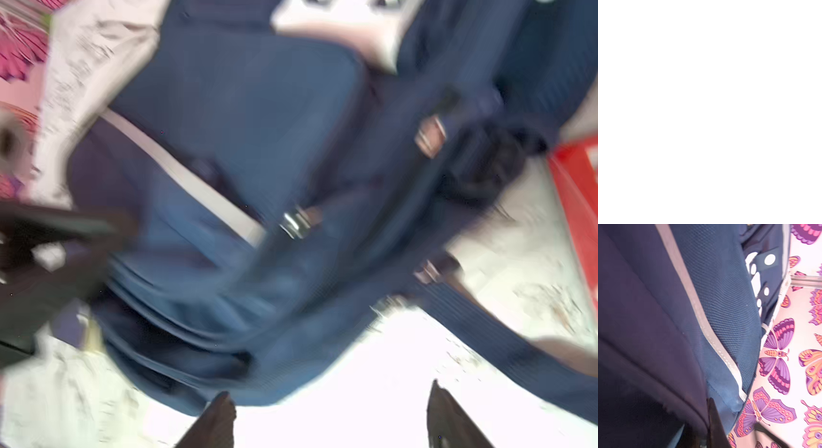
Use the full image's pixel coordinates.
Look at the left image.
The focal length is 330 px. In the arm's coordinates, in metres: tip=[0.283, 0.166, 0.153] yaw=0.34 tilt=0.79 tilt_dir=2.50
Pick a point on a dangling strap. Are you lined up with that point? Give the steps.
Dangling strap: at (573, 377)
Spot straight below the gripper: (437, 341)
Error right in the image ≈ 0.073 m
Error up in the image ≈ -0.011 m
Image right, in the arm's axes = (cos(yaw), sin(yaw)) = (cos(0.34), sin(0.34)) = (0.943, 0.333)
Image up, in the arm's axes = (-sin(yaw), cos(yaw)) = (-0.333, 0.943)
Move = error right × image right + error up × image up = 0.073 × (0.943, 0.333) + (-0.011) × (-0.333, 0.943) = (0.073, 0.014) m
Goal = tip + move = (0.283, 0.166) + (0.073, 0.014) = (0.356, 0.180) m
Length of the move = √(0.073² + 0.014²) = 0.074 m
Lined up (within 0.02 m)? 0.074 ≥ 0.02, so no
